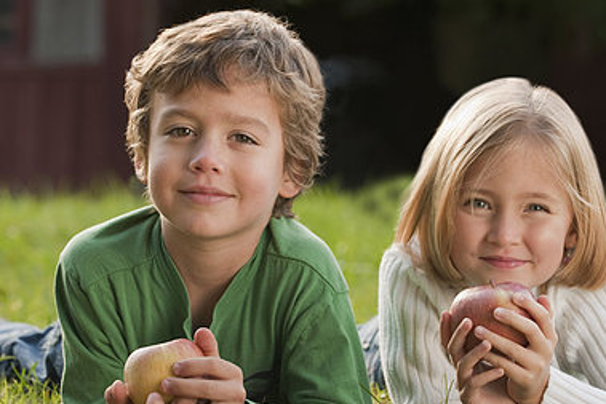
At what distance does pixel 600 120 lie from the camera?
13.5 meters

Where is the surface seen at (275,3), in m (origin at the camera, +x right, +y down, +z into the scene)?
(-0.29, -2.15, 11.84)

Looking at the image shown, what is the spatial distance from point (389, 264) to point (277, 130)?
55 centimetres

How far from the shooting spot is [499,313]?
92.7 inches

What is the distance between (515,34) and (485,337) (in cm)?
1055

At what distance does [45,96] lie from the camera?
443 inches

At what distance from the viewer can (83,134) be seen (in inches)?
444

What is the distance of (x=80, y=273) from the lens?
2626 mm

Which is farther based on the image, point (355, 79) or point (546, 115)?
point (355, 79)

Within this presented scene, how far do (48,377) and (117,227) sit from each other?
80 centimetres

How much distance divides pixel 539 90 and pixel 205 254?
3.25ft

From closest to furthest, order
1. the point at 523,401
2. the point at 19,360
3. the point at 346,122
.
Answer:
the point at 523,401
the point at 19,360
the point at 346,122

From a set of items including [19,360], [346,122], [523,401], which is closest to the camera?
[523,401]

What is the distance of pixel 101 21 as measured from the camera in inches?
450

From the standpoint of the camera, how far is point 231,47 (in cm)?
254

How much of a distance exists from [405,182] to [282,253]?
5.50m

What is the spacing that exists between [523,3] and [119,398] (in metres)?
10.6

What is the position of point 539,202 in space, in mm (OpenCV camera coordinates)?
(578, 0, 2677)

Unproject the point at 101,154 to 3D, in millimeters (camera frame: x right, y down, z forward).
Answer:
(-2082, -496, 11311)

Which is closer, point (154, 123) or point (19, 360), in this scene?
point (154, 123)

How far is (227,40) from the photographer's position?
2.56 m

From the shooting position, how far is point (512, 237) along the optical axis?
104 inches
